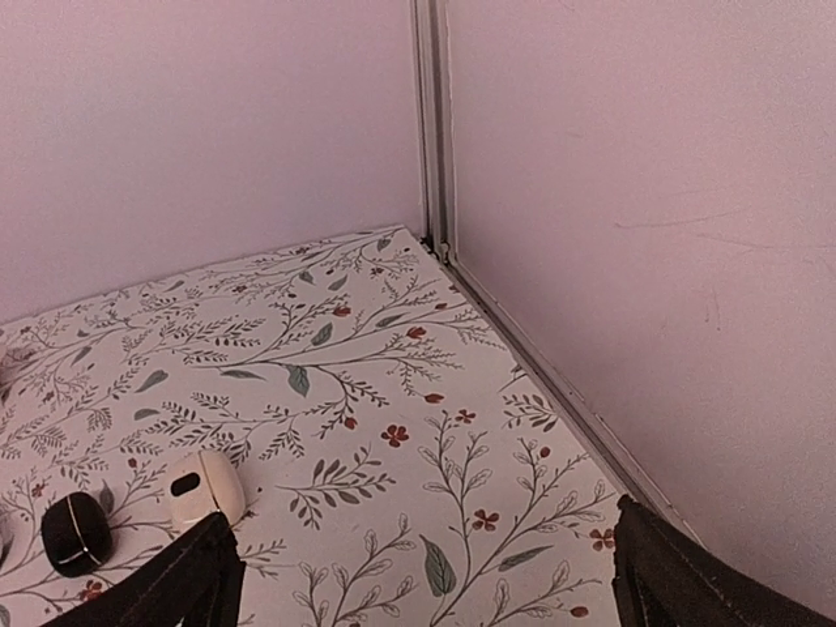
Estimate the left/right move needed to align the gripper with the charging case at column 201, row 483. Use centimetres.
left 11.8
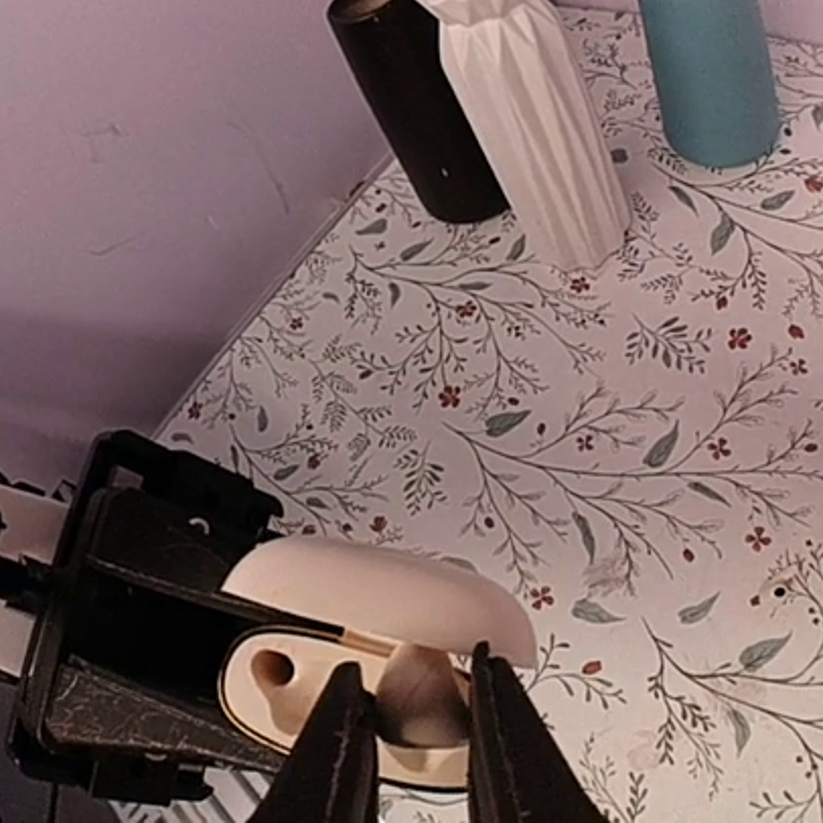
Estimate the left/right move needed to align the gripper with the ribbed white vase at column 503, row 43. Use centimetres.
right 5.2
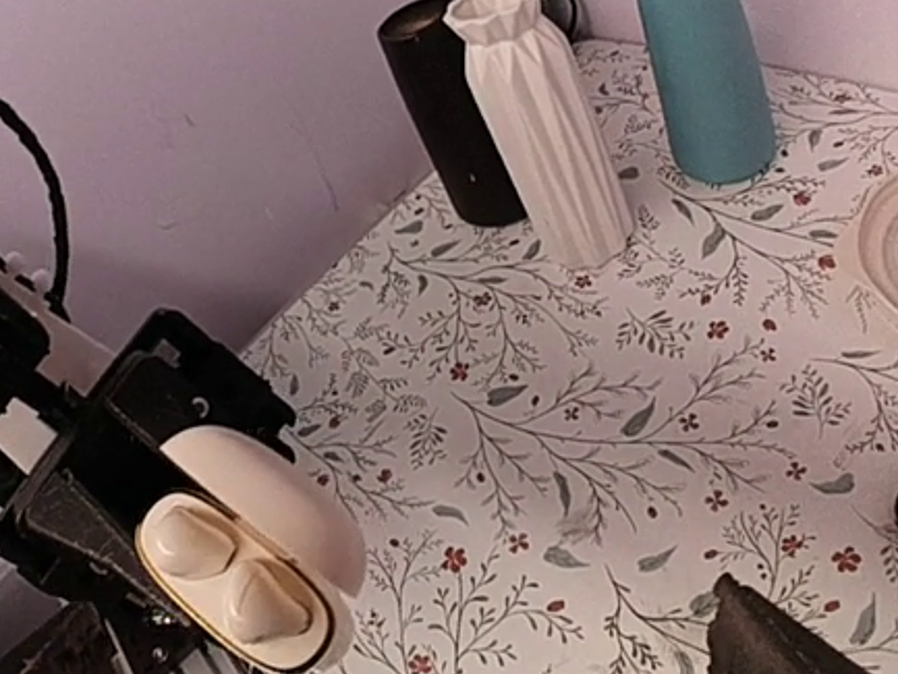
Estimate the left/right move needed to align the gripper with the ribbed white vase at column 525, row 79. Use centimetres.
right 8.5
